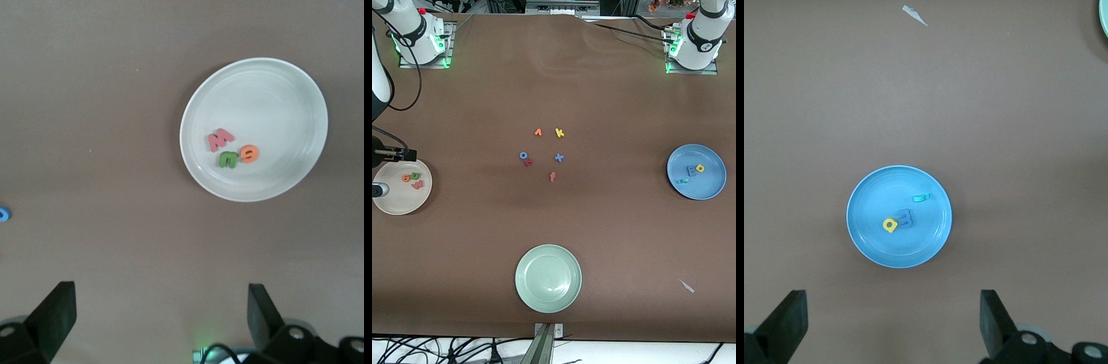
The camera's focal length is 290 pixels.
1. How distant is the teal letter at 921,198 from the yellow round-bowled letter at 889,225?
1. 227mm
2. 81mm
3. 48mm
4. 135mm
2.
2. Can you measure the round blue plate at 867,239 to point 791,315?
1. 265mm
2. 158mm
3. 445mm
3.
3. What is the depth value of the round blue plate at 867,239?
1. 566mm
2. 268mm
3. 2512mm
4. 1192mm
1.
